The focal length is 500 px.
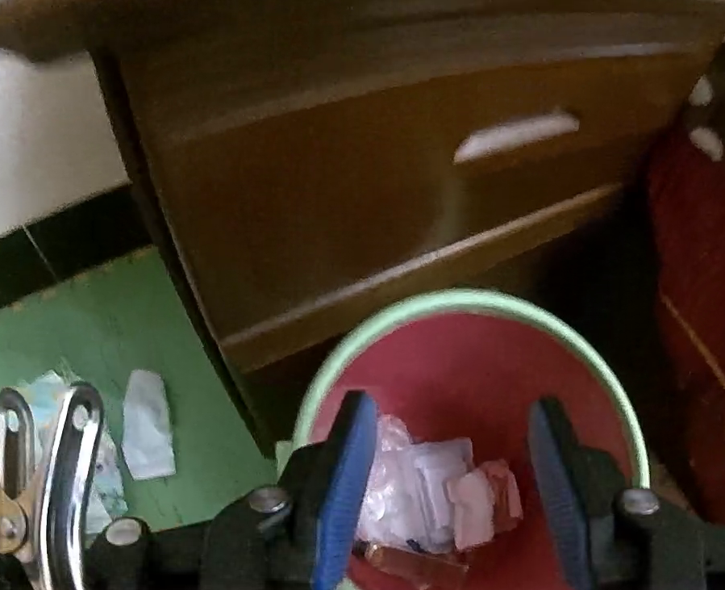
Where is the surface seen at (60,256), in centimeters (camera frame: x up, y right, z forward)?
(4.9, -43.2, 60.3)

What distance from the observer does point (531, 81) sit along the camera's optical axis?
217mm

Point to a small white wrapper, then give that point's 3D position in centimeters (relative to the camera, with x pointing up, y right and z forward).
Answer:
(148, 426), at (-15.0, -25.1, 52.1)

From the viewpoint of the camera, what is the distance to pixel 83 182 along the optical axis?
54.2 centimetres

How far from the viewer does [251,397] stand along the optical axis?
1.184 ft

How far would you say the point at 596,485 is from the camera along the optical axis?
80 mm

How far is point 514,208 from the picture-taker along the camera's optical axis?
0.330 meters

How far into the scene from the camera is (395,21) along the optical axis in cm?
15.5

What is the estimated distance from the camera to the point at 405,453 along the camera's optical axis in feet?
1.580

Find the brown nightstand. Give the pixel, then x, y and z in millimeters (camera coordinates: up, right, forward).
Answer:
(342,180), at (52, -10, 220)

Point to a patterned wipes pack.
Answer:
[104,458]

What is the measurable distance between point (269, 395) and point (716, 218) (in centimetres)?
40.0

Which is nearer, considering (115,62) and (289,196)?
(115,62)

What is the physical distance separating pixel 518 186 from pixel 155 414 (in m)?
0.463

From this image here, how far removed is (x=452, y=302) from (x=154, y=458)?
0.390 m

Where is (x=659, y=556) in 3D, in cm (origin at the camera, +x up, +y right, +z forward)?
(-4.1, 4.3, 5.8)

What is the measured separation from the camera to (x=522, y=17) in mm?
175

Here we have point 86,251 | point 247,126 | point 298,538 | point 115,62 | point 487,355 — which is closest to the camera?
point 298,538

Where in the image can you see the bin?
[558,387]

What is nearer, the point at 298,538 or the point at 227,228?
the point at 298,538

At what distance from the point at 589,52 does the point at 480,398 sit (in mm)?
332
